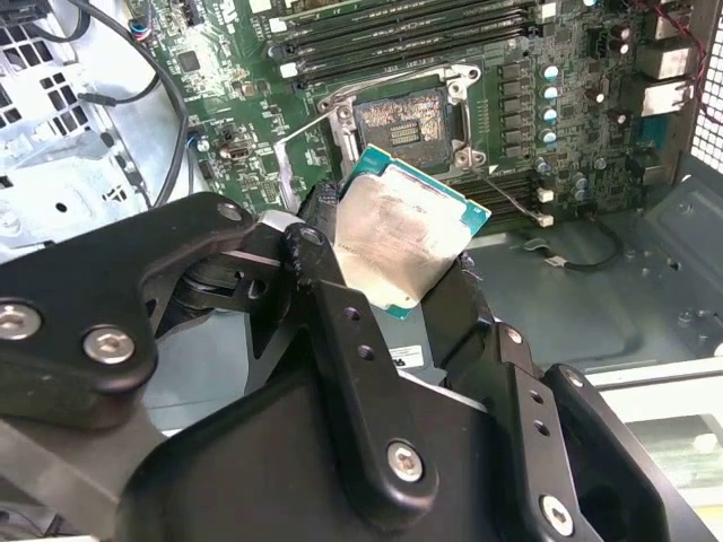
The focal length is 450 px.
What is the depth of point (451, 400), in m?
0.089
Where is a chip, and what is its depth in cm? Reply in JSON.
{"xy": [186, 59], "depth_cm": 27.0}
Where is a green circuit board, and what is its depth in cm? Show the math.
Location: (254, 64)
Opposite edges: (189, 110), (620, 110)
Size in pixels = 620 - 189 = 431 px
Physical size ≈ 27.6 cm
Depth = focal length × physical size / size in pixels = 450 × 27.6 / 431 = 28.8 cm
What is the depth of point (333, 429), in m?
0.068
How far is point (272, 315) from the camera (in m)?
0.108
